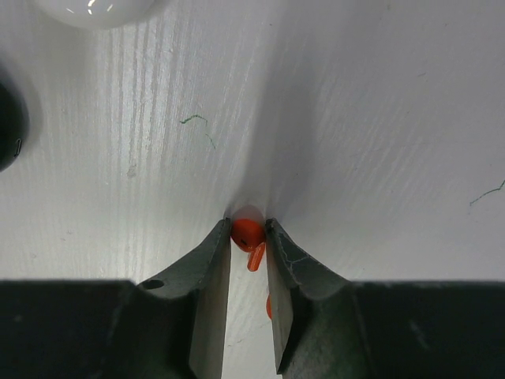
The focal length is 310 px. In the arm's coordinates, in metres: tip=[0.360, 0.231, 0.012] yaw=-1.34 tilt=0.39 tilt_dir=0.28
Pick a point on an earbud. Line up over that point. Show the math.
Earbud: pixel (81, 13)
Where the gripper would land: (248, 225)
Gap right in the image ≈ -0.054 m
Gap up in the image ≈ 0.089 m
Image right, in the arm's axes = (cos(yaw), sin(yaw)) = (cos(-1.34), sin(-1.34)) = (0.229, -0.973)
Image up, in the arm's axes = (-sin(yaw), cos(yaw)) = (0.973, 0.229)
Move = gap right × image right + gap up × image up = -0.054 × (0.229, -0.973) + 0.089 × (0.973, 0.229) = (0.074, 0.073) m
Target = tip + move = (0.360, 0.231) + (0.074, 0.073) = (0.434, 0.304) m
Length of the move = √(0.074² + 0.073²) = 0.104 m
Lined up already (within 0.02 m)? 0.104 ≥ 0.02, so no
